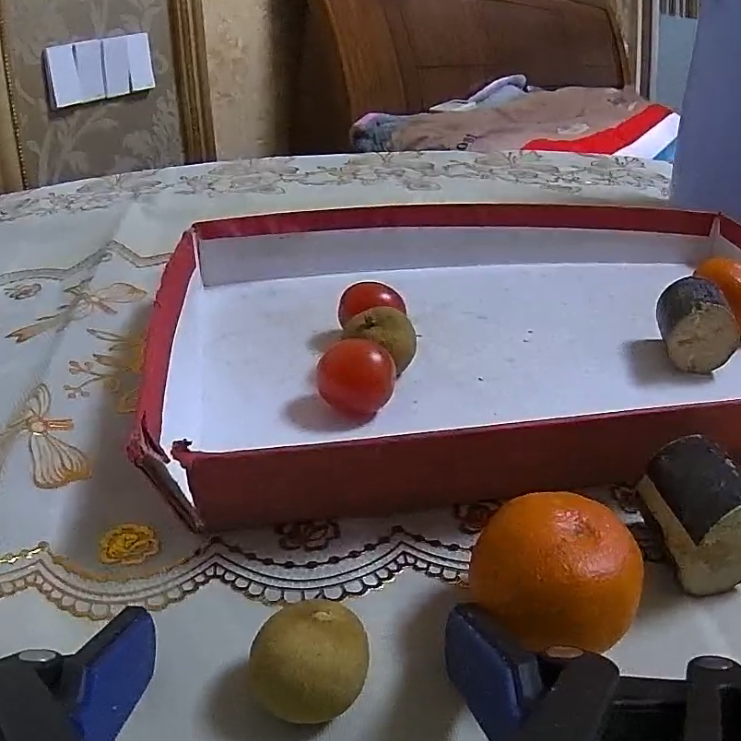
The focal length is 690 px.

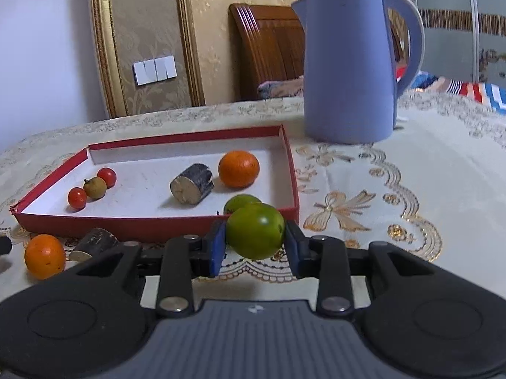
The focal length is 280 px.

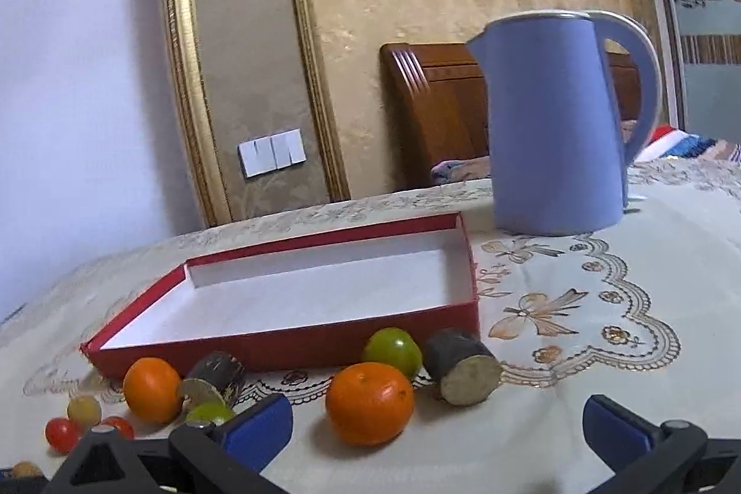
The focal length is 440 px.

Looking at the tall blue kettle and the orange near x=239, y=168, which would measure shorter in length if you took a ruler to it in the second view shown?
the orange
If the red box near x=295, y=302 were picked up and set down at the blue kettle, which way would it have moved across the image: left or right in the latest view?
right
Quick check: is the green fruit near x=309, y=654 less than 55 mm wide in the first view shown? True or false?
true
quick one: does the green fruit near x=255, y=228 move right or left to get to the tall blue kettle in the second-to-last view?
right
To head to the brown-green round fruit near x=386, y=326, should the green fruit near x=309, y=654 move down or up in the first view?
up
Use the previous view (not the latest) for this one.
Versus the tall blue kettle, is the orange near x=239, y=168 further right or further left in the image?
left
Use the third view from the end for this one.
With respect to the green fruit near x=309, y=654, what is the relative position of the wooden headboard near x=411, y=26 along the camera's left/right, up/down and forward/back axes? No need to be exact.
right 231 mm / up 931 mm / forward 1083 mm
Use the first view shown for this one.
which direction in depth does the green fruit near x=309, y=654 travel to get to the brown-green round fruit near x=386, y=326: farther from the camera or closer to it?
farther
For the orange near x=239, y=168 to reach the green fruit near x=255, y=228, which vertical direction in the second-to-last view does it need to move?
down
